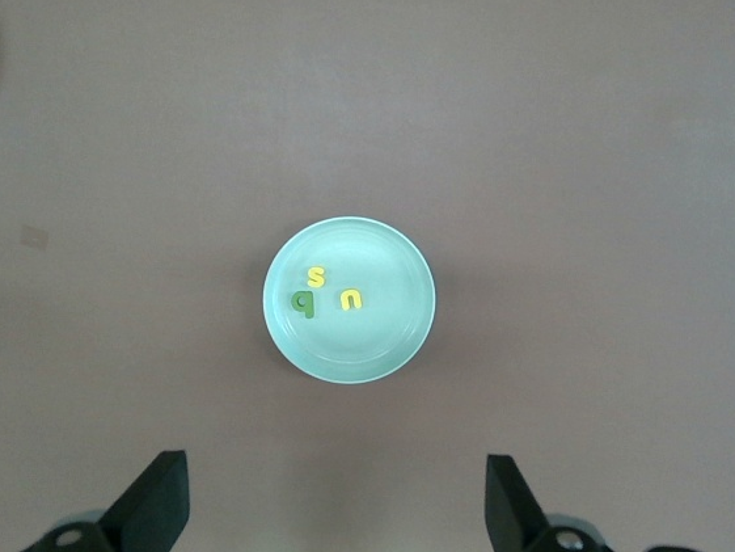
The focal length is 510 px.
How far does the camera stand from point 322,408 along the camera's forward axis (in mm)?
636

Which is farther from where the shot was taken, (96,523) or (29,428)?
(29,428)

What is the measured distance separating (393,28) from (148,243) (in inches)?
14.44

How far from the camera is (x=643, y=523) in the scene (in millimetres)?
687

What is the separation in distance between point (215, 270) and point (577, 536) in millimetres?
547

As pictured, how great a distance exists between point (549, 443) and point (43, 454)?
0.65 meters

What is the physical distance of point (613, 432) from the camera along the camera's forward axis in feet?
2.16

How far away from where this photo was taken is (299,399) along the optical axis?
2.076 ft

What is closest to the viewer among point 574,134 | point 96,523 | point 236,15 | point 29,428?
point 96,523

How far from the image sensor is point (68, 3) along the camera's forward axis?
537 millimetres

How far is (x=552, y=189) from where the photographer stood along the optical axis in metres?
0.59

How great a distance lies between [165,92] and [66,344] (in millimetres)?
320

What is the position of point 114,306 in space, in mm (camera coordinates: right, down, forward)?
(-300, 36, 602)

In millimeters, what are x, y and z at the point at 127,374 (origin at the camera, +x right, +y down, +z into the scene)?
(-293, 120, 619)

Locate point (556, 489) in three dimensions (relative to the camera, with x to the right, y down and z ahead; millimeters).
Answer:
(254, 288, 671)

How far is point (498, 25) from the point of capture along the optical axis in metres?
0.56

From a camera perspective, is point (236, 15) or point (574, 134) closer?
point (236, 15)

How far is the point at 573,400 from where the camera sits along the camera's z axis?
648mm

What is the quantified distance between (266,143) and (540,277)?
0.36m

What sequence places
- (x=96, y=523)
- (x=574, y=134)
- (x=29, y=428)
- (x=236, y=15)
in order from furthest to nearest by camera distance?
(x=29, y=428), (x=574, y=134), (x=236, y=15), (x=96, y=523)

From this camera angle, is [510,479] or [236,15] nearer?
[510,479]

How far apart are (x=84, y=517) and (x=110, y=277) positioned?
323mm

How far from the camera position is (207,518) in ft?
2.17
